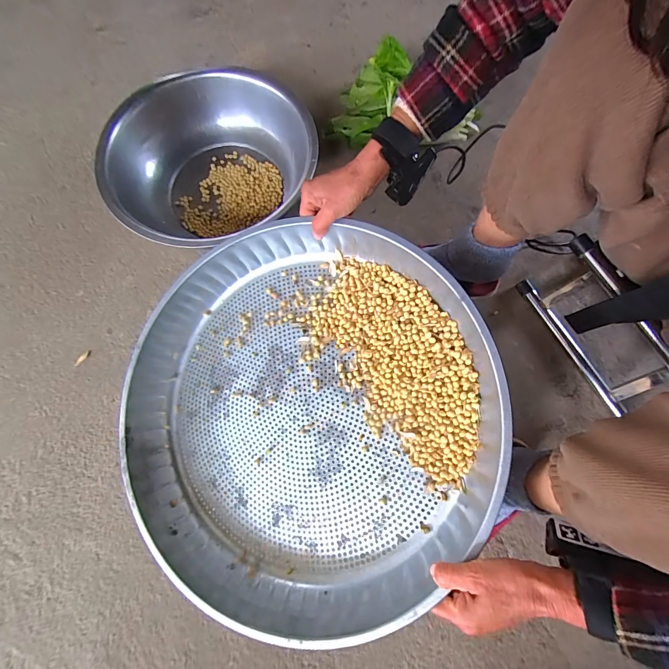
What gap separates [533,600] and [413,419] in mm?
194

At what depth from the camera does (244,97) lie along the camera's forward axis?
61.3 centimetres

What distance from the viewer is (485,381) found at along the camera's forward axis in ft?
1.25

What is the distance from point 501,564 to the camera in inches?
12.21

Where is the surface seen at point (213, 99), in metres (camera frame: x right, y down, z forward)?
(-0.224, -0.435, 0.615)

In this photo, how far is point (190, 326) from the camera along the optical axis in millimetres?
533

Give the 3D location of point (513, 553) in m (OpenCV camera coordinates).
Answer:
(0.258, 0.316, 0.479)

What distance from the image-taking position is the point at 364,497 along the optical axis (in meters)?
0.43

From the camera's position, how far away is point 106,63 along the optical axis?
72.8 centimetres

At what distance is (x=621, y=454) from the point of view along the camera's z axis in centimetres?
22.1

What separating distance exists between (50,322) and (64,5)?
74.5cm

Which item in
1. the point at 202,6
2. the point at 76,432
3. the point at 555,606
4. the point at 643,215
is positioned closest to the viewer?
the point at 643,215

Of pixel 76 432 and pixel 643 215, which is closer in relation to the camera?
pixel 643 215

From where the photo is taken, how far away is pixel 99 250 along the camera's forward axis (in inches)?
24.06

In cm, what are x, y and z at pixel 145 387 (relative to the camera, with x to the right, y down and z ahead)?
(-27.9, 7.8, 49.0)

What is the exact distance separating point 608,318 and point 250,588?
1.783 feet

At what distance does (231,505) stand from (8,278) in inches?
22.26

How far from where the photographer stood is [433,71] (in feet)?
1.09

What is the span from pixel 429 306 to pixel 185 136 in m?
0.58

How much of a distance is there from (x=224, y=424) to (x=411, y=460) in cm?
27.2

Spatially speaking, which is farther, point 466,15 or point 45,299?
point 45,299

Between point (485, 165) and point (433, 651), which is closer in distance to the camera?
point (433, 651)

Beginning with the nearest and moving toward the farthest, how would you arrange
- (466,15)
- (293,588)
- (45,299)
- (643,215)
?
(643,215) → (466,15) → (293,588) → (45,299)
